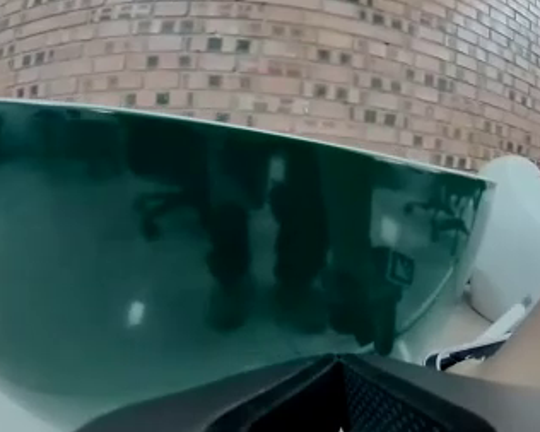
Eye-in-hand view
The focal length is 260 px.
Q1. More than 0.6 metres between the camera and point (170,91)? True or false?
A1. true

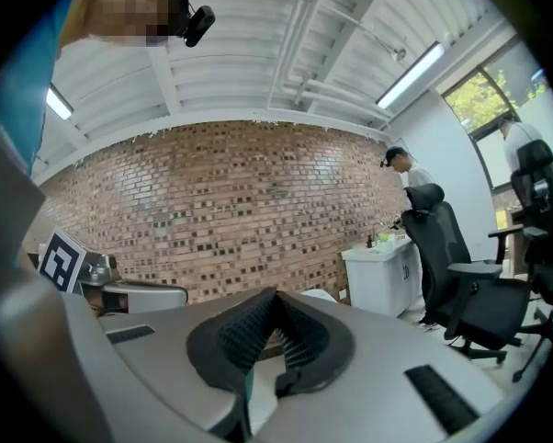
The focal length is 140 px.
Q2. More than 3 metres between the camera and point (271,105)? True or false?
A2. false

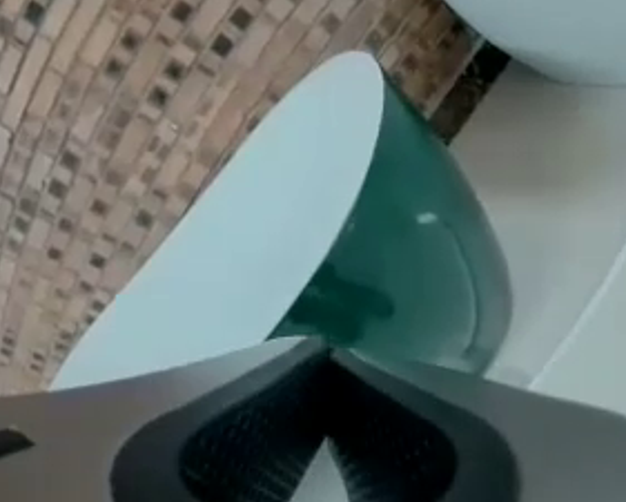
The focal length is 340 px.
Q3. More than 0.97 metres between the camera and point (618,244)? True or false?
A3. false

